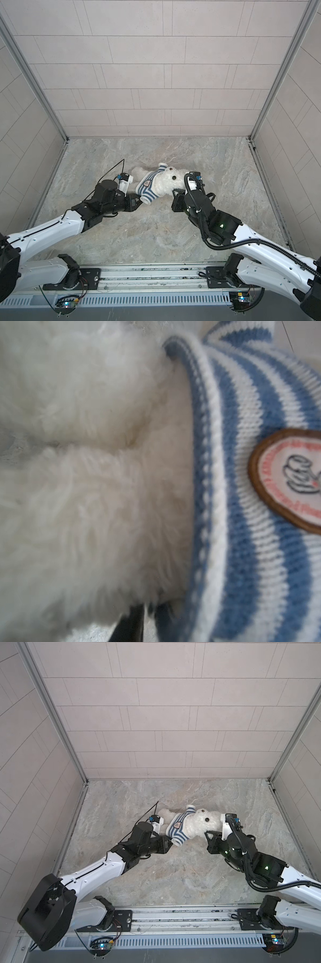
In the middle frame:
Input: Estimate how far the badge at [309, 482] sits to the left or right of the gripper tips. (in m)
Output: right by 0.056
